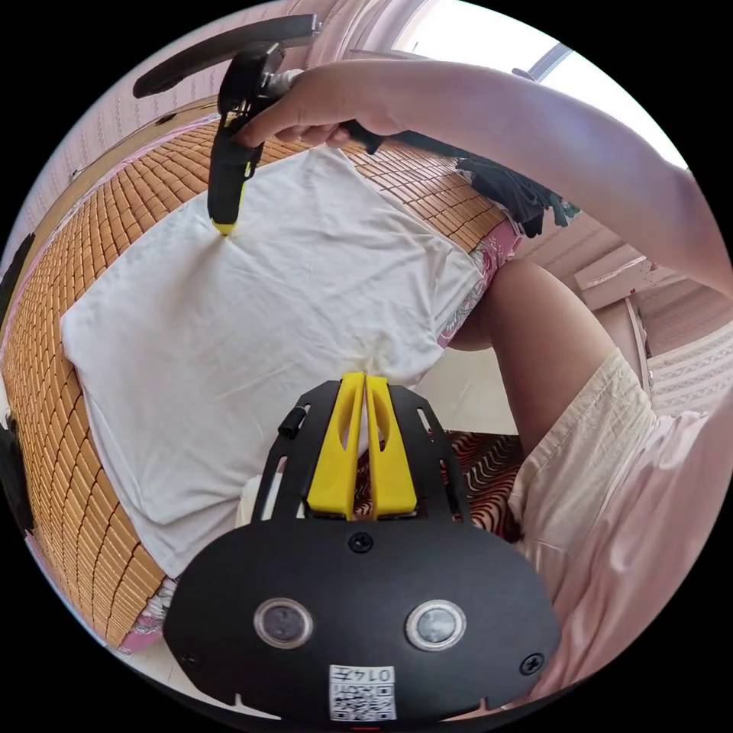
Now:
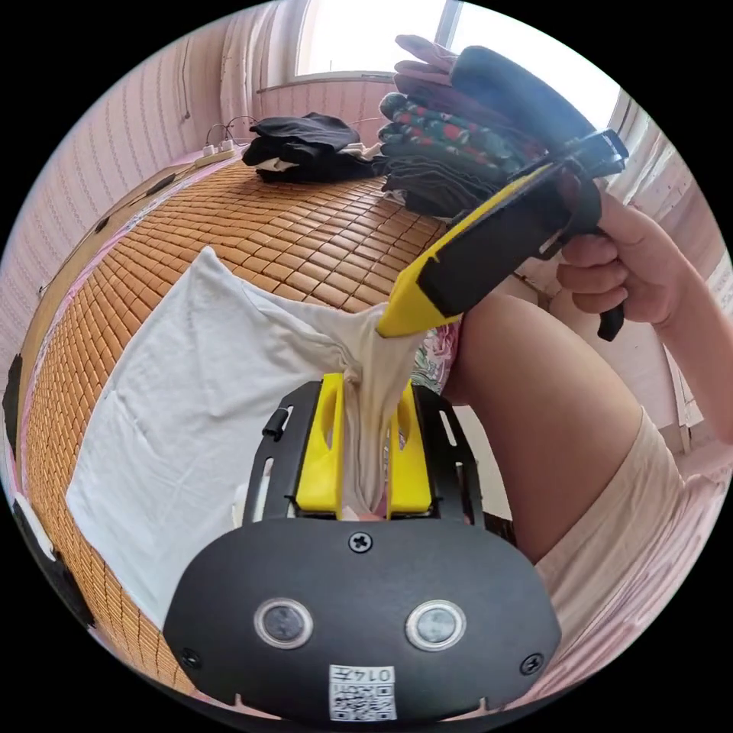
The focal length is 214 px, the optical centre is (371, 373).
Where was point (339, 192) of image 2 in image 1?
[417, 155]
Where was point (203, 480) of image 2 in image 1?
[305, 284]
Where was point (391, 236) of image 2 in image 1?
[460, 199]
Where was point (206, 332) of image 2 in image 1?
[325, 194]
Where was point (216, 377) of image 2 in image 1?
[335, 222]
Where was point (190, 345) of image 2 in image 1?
[308, 197]
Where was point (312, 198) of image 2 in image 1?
[401, 151]
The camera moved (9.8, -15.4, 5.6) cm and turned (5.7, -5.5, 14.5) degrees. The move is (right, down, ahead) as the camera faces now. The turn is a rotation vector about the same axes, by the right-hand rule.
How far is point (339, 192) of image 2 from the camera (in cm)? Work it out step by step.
Match in image 1: (417, 155)
Lens distortion: too large to triangulate
Depth by eye ≈ 36.3 cm
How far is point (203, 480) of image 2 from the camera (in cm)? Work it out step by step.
Match in image 1: (305, 284)
Lens distortion: too large to triangulate
Depth by eye ≈ 15.3 cm
